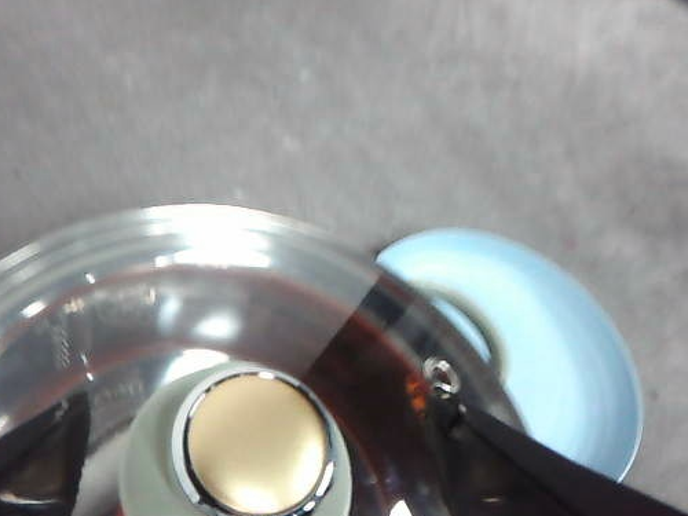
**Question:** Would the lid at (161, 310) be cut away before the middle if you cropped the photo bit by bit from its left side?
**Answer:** yes

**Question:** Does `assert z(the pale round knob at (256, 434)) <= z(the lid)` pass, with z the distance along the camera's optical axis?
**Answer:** yes

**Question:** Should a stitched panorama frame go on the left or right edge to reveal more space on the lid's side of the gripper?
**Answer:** left

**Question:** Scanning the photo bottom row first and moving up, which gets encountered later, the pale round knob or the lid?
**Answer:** the lid

